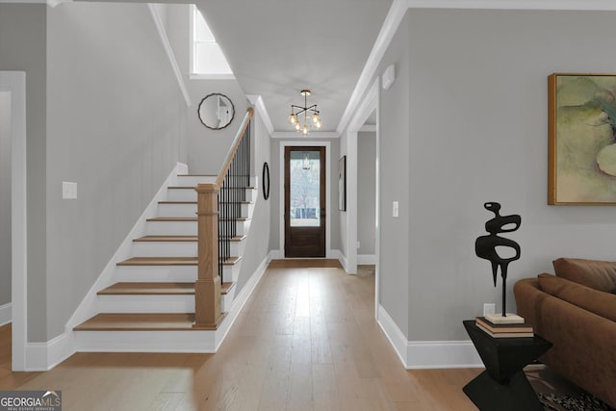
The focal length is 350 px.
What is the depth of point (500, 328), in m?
1.879
